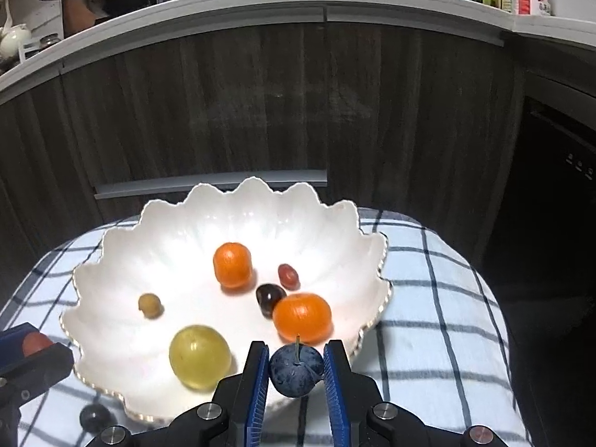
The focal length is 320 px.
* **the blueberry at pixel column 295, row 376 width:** 0.020 meters
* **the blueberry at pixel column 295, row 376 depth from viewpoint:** 0.110 meters
